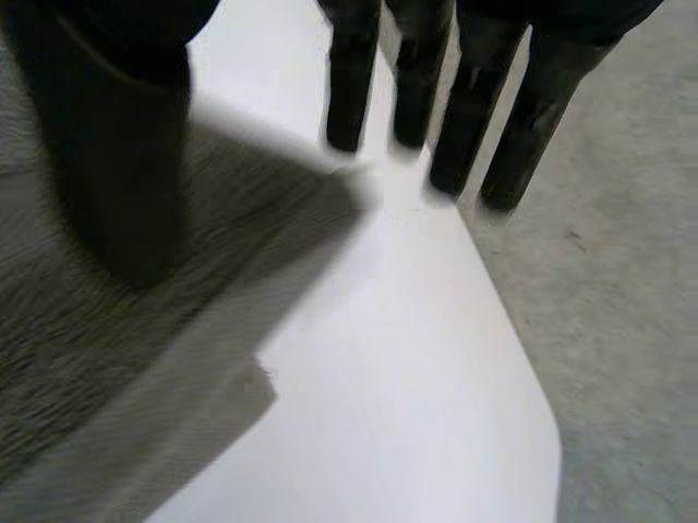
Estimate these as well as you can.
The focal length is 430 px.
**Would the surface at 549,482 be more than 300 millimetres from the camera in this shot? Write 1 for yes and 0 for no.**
1

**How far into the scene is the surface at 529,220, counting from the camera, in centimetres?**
50.5 centimetres.

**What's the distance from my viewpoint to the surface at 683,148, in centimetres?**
41.8 centimetres.

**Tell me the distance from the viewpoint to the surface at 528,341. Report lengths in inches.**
21.3 inches.

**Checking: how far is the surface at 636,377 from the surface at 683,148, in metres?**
0.257 metres.

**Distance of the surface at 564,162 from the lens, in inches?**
18.6 inches.

